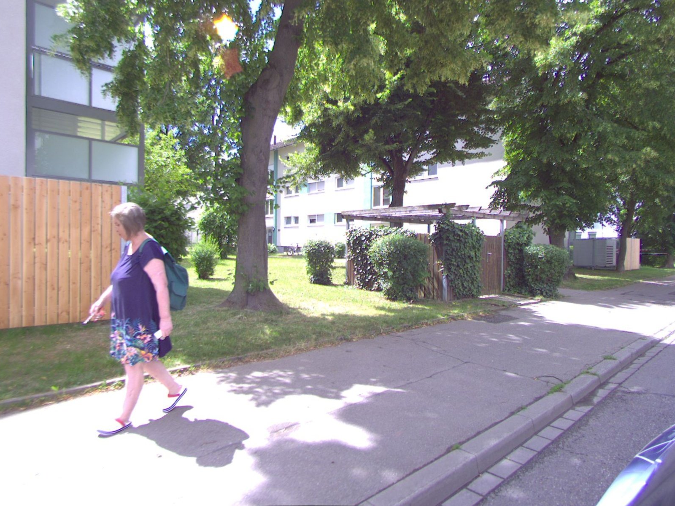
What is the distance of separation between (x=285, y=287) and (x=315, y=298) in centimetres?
195

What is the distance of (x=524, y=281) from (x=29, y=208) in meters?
12.6

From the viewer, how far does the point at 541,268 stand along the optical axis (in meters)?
12.3

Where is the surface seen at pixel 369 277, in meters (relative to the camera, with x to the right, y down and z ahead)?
(0.90, 0.69, 12.14)

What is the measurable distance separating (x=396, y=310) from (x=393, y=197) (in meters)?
10.8

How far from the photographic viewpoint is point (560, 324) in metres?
8.15

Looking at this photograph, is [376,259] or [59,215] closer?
[59,215]

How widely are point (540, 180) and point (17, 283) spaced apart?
1689 centimetres

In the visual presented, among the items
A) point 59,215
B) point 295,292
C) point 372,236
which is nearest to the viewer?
point 59,215

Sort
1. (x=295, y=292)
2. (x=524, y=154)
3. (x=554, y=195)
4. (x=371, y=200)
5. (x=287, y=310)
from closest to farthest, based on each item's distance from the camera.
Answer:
(x=287, y=310)
(x=295, y=292)
(x=554, y=195)
(x=524, y=154)
(x=371, y=200)

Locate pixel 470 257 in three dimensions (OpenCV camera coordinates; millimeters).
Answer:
(3315, 116, 10735)

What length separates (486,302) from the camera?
10.5m

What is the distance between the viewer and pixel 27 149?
8.40 metres

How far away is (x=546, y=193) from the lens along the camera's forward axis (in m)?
17.2

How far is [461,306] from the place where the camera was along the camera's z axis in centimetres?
969

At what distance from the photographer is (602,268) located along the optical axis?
24482 mm

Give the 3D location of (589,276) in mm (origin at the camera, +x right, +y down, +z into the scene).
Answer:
(11329, 1011, 19554)

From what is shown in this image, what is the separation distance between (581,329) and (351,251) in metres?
6.42

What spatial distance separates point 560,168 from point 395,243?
31.1ft

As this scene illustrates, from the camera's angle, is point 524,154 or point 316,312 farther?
point 524,154

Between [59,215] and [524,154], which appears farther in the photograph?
[524,154]

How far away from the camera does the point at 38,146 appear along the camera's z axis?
8.56 m

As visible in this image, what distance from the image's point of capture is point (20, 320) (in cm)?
519
